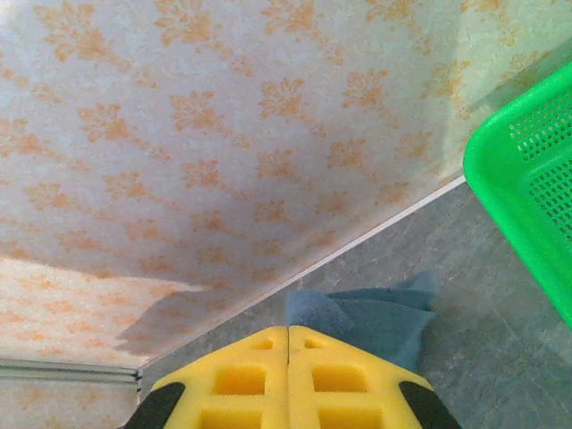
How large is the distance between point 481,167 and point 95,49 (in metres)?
0.413

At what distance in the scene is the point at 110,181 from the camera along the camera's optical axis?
0.425 metres

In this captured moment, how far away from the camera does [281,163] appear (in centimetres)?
45.0

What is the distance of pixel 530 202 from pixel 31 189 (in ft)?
1.981

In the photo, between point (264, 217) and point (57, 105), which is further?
point (264, 217)

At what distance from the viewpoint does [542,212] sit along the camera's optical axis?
1.361 ft

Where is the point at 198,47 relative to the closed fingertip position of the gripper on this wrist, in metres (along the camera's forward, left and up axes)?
(0.226, 0.084, 0.186)

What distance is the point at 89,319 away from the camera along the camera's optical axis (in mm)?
688

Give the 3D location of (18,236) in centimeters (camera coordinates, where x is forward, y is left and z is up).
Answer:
(47.1, 36.9, -3.4)

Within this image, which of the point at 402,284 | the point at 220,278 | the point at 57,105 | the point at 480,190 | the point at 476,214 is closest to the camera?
the point at 57,105

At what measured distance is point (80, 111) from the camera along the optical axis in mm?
347

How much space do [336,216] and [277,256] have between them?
137 millimetres

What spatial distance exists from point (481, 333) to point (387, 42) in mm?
349

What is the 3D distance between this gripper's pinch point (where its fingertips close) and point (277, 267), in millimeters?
563

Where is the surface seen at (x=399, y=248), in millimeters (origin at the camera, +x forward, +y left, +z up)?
(533, -167, -57)

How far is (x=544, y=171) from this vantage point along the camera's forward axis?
1.411 feet

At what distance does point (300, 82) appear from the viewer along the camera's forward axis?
366 millimetres

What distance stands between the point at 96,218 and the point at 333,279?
1.228ft

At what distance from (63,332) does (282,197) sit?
571 mm

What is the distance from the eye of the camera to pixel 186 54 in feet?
1.057

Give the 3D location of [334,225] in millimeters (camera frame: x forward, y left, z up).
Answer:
(578, -74, -23)

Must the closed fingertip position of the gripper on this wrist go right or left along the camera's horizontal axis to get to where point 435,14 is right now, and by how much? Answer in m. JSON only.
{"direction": "right", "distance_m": 0.140}

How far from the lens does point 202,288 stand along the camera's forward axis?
66.5 cm

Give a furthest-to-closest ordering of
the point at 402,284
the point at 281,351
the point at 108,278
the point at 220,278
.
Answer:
1. the point at 220,278
2. the point at 108,278
3. the point at 402,284
4. the point at 281,351

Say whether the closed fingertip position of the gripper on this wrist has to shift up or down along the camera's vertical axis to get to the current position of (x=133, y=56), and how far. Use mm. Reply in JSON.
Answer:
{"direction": "up", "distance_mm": 176}

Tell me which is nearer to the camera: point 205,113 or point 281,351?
point 281,351
